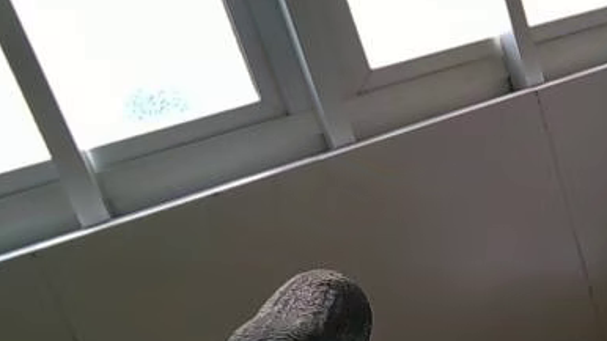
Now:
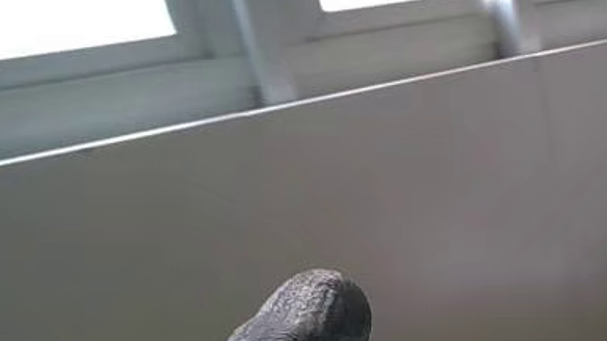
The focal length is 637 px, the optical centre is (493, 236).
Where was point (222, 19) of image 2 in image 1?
[295, 85]
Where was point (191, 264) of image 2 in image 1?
[290, 269]
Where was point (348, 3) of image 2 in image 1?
[390, 60]
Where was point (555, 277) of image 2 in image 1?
[568, 263]
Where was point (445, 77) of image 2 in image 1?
[466, 114]
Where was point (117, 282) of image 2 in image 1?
[241, 285]
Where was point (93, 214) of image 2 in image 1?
[223, 238]
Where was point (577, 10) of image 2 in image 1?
[575, 42]
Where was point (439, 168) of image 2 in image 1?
[466, 184]
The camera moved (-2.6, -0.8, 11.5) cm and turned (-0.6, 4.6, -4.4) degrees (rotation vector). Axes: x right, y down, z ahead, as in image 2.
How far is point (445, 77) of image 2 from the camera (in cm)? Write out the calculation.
Same point in image 1: (466, 114)
Lens distortion: small
Corrected for the turn = (466, 114) rotated by (0.6, -4.6, 4.4) degrees = (424, 103)
Parallax in y = 103 - 77 = 26 px
Pixels from centre = 103 - 236 = -133 px
Depth = (focal length * move down - pixels from centre * move ahead) / parallax = (637 * (-0.8) - (-133) * 11.5) / 26 = (-509.6 - (-1529.5)) / 26 = 1019.9 / 26 = 39.2 cm
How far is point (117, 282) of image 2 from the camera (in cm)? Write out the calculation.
Same point in image 1: (241, 285)
Lens distortion: small
Corrected for the turn = (241, 285) rotated by (0.6, -4.6, 4.4) degrees = (177, 258)
Parallax in x = 177 - 117 = 60 px
Pixels from centre = 177 - 493 = -316 px
Depth = (focal length * move right - pixels from centre * move ahead) / parallax = (637 * (-2.6) - (-316) * 11.5) / 60 = (-1656.2 - (-3634)) / 60 = 1977.8 / 60 = 33.0 cm
